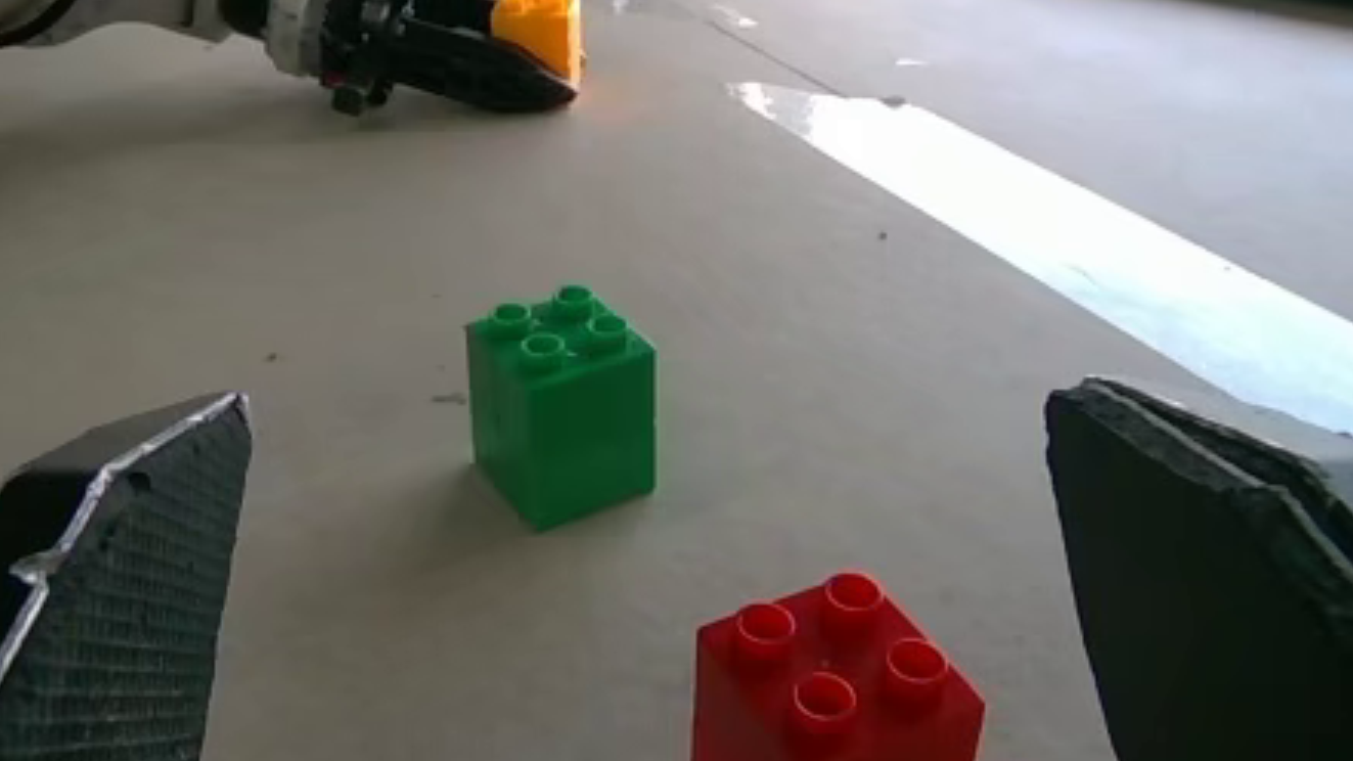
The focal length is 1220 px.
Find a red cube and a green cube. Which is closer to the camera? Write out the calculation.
Red cube: at (836, 722), depth ≈ 16.7 cm
Green cube: at (562, 375), depth ≈ 25.5 cm
Depths: 16.7 < 25.5
Answer: red cube
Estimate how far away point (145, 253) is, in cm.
38.8
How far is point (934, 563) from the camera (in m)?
0.25
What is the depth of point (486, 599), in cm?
24.8
